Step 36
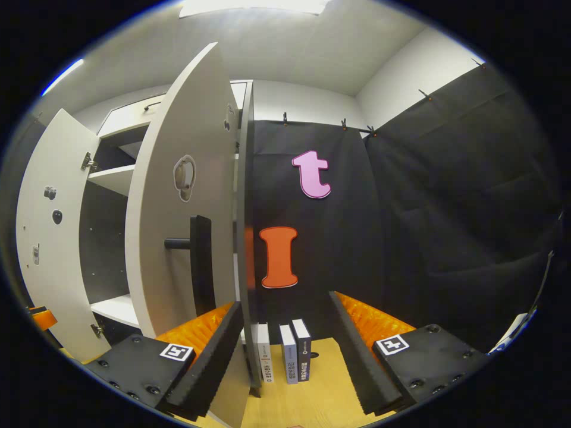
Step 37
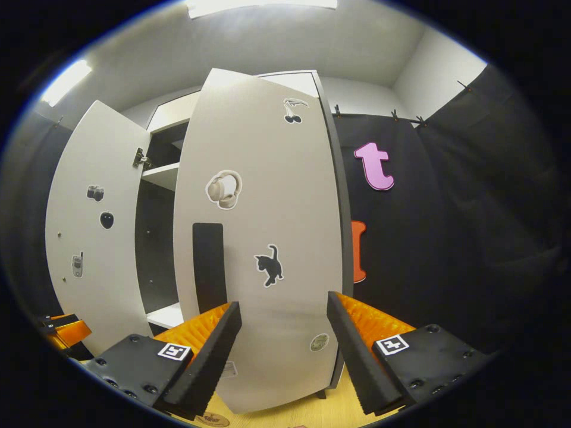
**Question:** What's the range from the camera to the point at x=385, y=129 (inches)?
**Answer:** 33.9

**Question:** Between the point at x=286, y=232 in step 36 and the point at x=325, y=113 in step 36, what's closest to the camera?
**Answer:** point at x=286, y=232 in step 36

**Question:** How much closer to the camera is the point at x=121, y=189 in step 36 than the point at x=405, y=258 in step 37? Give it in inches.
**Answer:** 10.2

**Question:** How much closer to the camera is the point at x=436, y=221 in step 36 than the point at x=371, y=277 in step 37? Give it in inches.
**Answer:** 5.3

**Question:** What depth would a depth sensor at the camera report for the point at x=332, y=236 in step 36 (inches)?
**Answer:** 33.8

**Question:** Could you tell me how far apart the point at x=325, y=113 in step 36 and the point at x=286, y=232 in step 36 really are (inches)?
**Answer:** 55.3

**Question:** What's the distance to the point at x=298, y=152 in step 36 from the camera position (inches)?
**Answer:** 36.6

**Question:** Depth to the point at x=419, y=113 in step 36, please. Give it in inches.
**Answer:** 24.1

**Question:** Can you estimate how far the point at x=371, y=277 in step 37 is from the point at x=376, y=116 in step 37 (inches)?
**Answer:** 39.1

